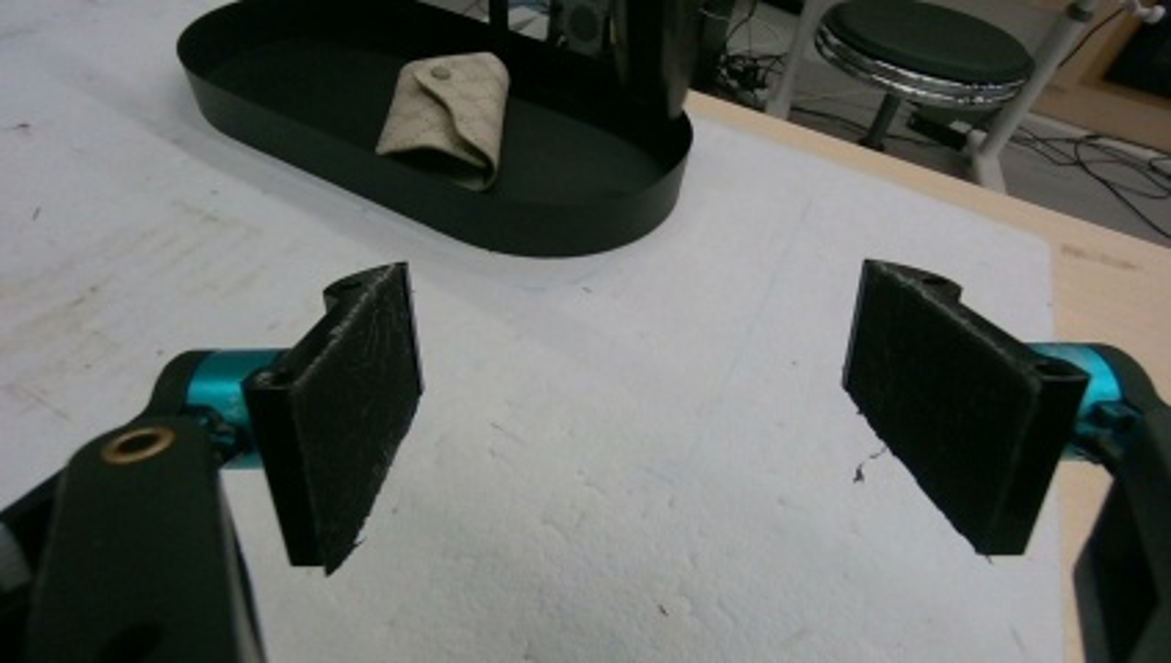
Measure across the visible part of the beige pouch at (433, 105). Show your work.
True size ~ 5.9 cm
Edges: (396, 94), (502, 128)
Size in pixels = sqrt((502 - 396)**2 + (128 - 94)**2) = 111 px
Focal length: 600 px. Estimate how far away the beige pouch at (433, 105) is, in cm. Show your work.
Depth = focal length * true size / size in pixels = 600 * 5.9 / 111 = 31.9 cm
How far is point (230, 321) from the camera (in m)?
0.228
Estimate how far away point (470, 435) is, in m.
0.204
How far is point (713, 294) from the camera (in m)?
0.267
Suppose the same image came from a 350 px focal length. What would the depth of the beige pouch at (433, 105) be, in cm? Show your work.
Depth = focal length * true size / size in pixels = 350 * 5.9 / 111 = 18.6 cm
